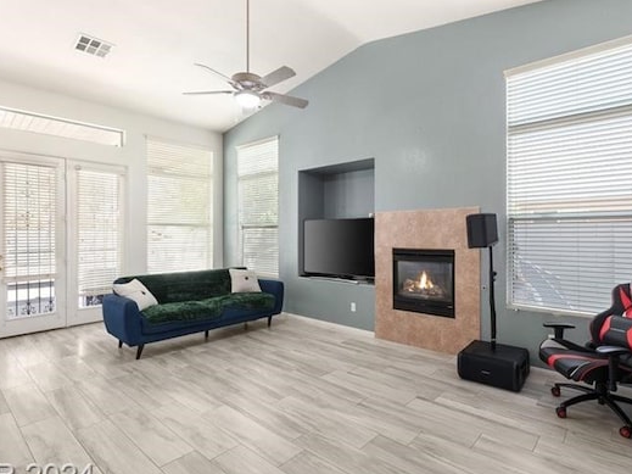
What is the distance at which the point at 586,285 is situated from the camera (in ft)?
10.2

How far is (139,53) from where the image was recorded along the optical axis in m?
4.39

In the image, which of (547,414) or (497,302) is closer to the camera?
(547,414)

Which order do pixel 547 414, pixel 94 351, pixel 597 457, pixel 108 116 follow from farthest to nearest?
pixel 108 116 → pixel 94 351 → pixel 547 414 → pixel 597 457

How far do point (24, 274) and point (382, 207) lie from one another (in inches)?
194

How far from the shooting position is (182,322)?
4.25 m

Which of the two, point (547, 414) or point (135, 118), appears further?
point (135, 118)

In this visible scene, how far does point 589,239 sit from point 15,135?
22.8 ft

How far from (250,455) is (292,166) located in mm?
4263

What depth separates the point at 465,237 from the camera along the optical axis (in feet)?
12.5

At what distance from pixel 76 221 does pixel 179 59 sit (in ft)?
9.36

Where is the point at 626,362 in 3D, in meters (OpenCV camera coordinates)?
(2.21, 0.89, 2.34)

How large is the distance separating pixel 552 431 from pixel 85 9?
17.9 ft

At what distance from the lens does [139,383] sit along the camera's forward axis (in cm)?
334

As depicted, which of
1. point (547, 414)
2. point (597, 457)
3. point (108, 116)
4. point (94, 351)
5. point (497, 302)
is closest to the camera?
point (597, 457)

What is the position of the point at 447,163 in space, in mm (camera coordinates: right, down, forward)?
(1529, -846, 3942)

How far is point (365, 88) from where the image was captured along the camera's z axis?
4703mm

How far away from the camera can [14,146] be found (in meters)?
4.91

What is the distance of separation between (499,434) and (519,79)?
330 cm

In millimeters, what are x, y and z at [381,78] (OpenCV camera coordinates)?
(873, -2075, 4527)

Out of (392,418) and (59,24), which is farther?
(59,24)

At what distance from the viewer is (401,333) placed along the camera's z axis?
435 cm

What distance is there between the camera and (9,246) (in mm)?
4881
